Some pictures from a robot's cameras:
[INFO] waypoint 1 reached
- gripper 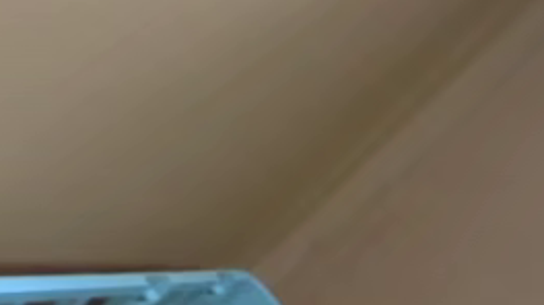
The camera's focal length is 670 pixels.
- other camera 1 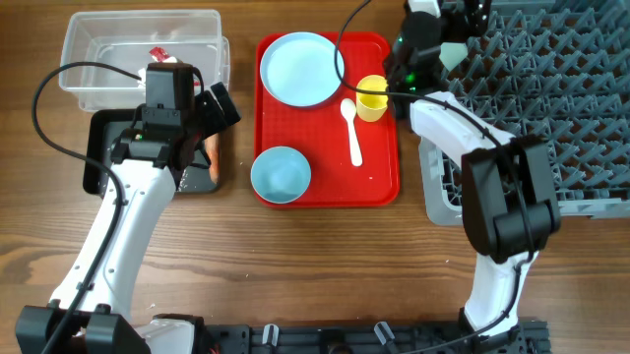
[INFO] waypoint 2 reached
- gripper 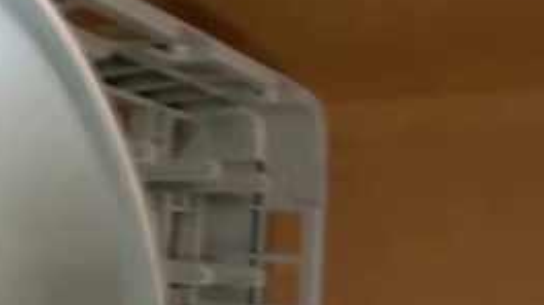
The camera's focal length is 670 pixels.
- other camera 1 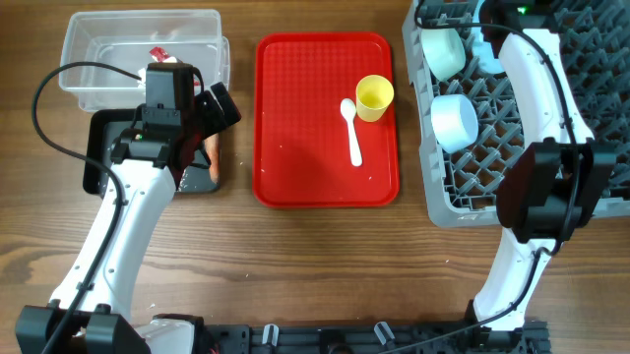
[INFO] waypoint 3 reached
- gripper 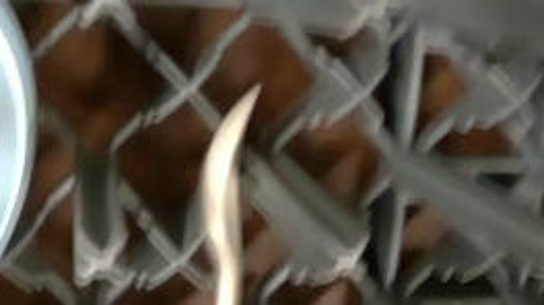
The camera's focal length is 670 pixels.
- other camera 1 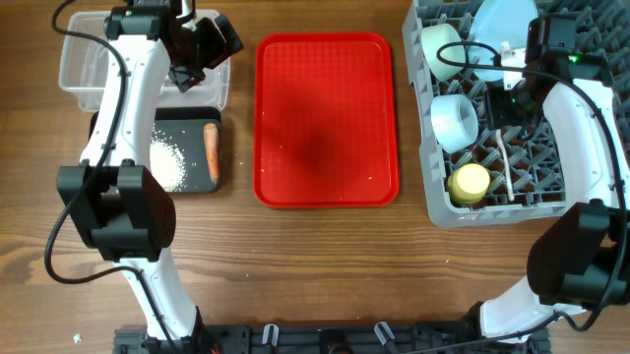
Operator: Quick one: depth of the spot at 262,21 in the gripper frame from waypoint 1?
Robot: 403 mm
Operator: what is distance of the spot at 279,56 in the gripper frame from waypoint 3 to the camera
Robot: 222 mm
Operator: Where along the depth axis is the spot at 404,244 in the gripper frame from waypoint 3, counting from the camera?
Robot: 250 mm
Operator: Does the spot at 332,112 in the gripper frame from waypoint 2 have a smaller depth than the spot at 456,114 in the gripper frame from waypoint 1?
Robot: yep
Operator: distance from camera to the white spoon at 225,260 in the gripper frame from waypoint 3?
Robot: 227 mm
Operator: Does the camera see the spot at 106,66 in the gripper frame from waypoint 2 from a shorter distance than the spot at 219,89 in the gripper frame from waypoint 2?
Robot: yep
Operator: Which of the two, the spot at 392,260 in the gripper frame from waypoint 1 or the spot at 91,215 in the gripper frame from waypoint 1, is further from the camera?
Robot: the spot at 392,260 in the gripper frame from waypoint 1
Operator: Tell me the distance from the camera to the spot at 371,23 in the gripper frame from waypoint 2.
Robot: 409 mm
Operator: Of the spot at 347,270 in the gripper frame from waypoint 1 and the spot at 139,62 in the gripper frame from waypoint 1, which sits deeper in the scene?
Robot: the spot at 347,270 in the gripper frame from waypoint 1
